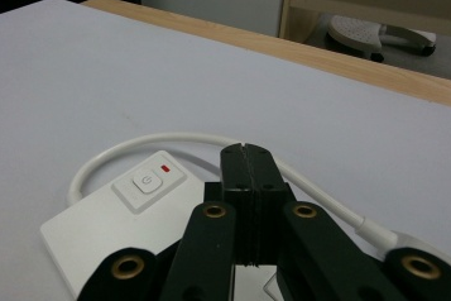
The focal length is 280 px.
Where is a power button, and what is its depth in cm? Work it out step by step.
Location: (145, 180)
Endpoints: (138, 188), (153, 174)
Size in pixels = sqrt((153 - 138)**2 + (188 - 174)**2) = 21 px
True size ~ 1.2 cm
Depth = focal length * true size / size in pixels = 280 * 1.2 / 21 = 16.0 cm
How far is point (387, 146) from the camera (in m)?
0.219
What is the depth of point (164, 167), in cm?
17.2
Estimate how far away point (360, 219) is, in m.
0.141
